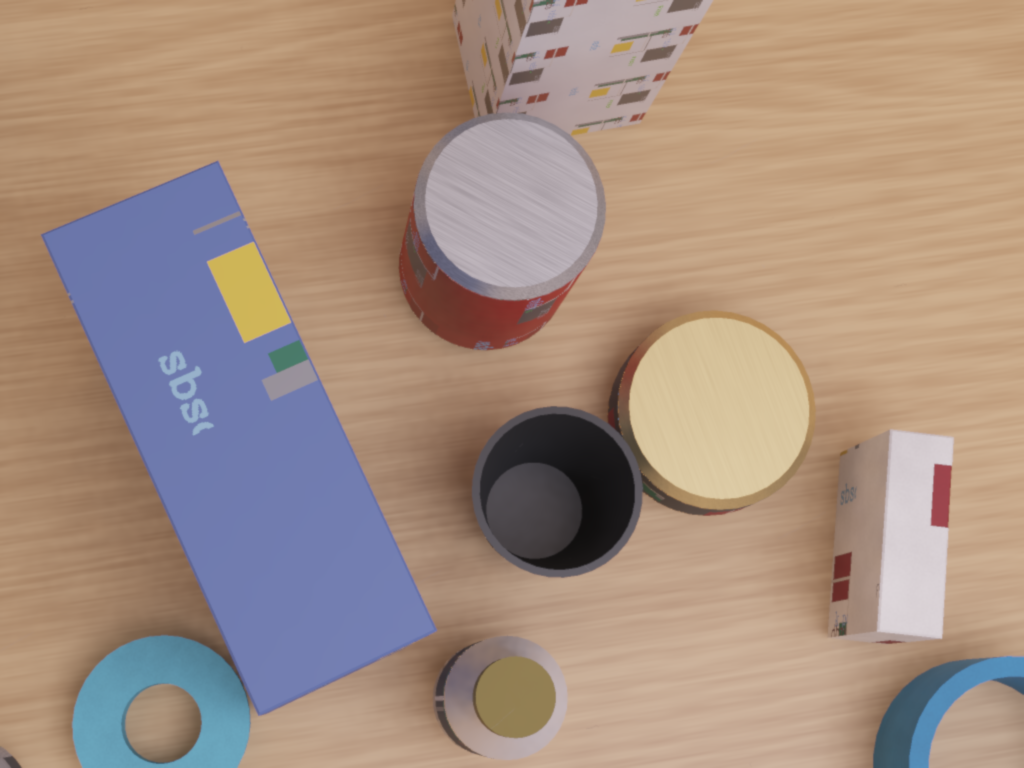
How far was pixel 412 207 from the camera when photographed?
0.72 metres

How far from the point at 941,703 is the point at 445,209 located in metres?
0.28

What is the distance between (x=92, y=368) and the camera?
789 millimetres

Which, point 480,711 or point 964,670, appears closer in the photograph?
point 480,711

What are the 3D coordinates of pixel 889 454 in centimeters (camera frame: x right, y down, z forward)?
(15.2, 2.8, 74.9)

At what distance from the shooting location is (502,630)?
790mm

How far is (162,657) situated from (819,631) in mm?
279

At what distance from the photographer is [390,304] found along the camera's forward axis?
0.81 metres

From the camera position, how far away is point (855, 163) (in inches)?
33.24

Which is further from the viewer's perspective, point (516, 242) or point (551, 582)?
point (551, 582)

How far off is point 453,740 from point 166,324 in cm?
24.6

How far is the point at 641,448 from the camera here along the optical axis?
77.4 centimetres

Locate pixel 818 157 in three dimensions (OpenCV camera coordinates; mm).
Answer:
(139, -102, 843)

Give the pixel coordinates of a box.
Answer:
(239,437)

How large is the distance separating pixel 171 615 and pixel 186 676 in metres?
0.03

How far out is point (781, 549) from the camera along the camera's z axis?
0.81 metres

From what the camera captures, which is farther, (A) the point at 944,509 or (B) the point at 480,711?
(A) the point at 944,509

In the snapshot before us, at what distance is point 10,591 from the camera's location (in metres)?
0.77

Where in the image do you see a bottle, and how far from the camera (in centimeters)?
[500, 698], 68.8 centimeters
